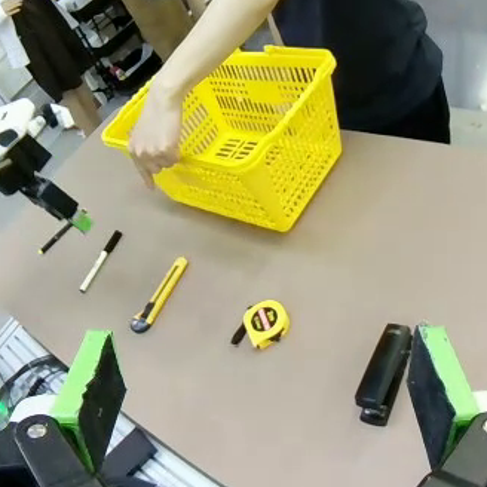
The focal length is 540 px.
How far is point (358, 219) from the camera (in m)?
0.794
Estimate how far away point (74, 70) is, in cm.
246.7
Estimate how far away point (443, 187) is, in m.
0.767
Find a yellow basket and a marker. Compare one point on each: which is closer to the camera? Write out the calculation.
Yellow basket: at (278, 159), depth: about 74.1 cm
Marker: at (116, 236), depth: about 98.2 cm
Comparison: 74.1 < 98.2
Answer: yellow basket
